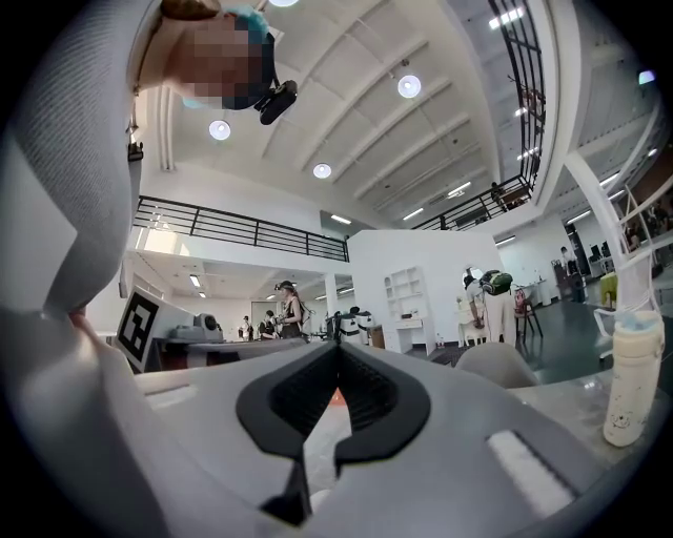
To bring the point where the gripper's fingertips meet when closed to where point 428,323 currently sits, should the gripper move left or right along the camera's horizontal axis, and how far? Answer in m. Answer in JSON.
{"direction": "right", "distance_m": 1.797}

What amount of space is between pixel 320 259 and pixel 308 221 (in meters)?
1.416

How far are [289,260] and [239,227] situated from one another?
154.9 centimetres

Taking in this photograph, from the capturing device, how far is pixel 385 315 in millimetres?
3923

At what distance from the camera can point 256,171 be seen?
4284 millimetres

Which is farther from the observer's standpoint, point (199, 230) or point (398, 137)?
point (398, 137)

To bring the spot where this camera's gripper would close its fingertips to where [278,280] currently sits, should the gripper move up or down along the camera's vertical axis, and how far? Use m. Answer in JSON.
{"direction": "down", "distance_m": 0.472}

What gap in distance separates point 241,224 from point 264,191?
57.10 inches

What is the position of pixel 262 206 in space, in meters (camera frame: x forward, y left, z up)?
(4.186, 2.258, 1.664)

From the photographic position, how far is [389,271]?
13.223 feet

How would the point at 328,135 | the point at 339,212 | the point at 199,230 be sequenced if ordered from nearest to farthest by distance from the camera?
the point at 199,230 < the point at 328,135 < the point at 339,212

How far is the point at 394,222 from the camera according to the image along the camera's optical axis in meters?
8.734

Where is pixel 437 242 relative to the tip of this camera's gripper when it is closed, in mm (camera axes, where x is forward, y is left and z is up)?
(3082, -2181, 532)

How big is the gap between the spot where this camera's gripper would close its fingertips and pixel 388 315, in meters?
4.147

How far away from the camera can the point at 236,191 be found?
3748mm

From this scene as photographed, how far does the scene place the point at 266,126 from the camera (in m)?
3.484

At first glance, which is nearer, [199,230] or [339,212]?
[199,230]

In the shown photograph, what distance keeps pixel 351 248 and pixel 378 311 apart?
226.1 centimetres

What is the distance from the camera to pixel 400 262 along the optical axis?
3.834 meters

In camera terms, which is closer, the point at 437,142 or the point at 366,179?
the point at 437,142

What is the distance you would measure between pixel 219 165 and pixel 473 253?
22.320ft

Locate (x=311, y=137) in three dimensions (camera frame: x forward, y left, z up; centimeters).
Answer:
(419.3, 89.9, 401.1)

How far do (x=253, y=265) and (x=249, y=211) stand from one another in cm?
157.7

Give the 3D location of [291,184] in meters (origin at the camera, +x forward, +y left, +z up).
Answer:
(5.066, 1.687, 2.771)

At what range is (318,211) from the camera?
18.192 feet

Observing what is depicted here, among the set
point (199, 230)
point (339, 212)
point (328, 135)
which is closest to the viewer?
point (199, 230)

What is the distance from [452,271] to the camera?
2.885 metres
